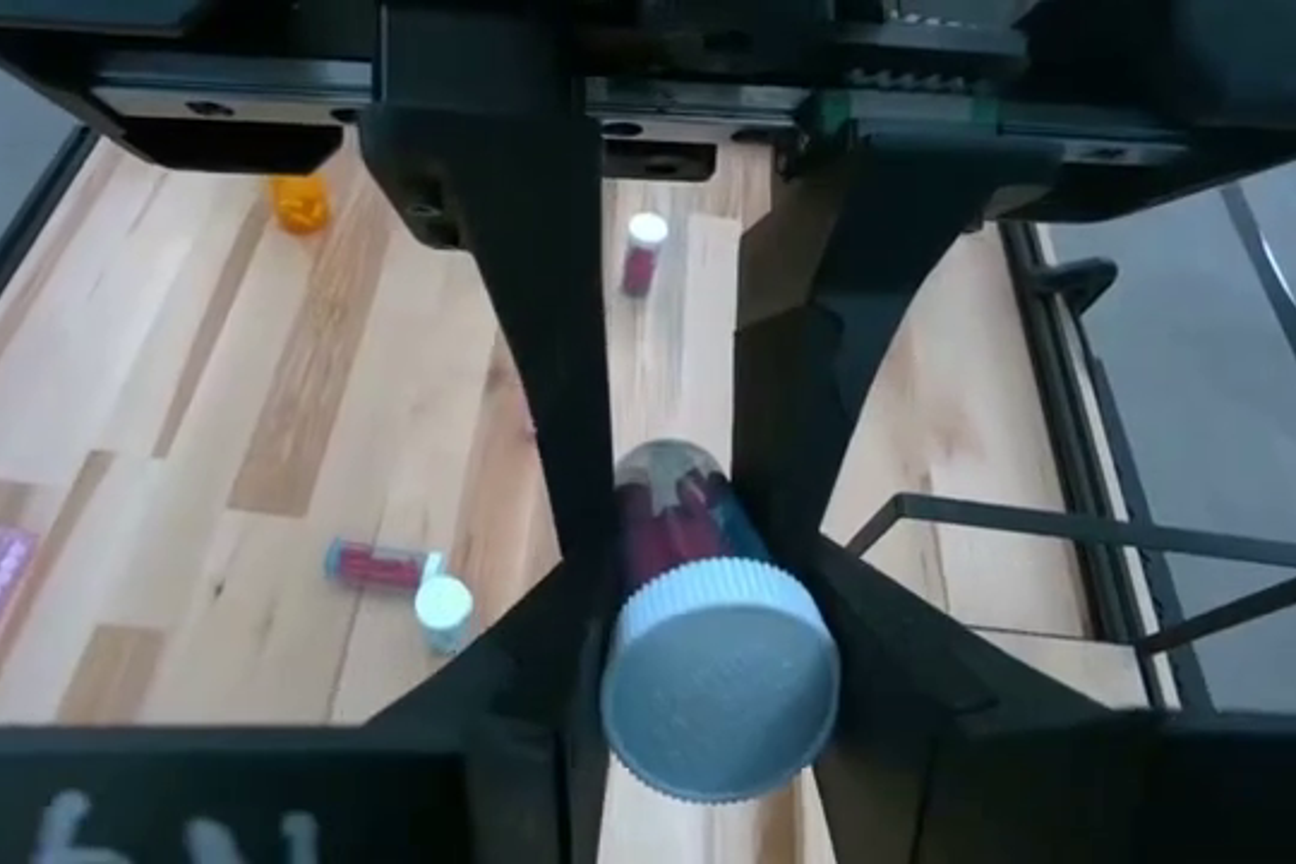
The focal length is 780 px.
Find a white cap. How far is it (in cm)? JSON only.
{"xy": [718, 697], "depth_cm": 8.2}
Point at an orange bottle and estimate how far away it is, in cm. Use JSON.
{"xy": [303, 202], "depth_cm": 54.2}
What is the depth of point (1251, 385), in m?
1.800
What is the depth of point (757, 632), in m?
0.080
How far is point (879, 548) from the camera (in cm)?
49.6
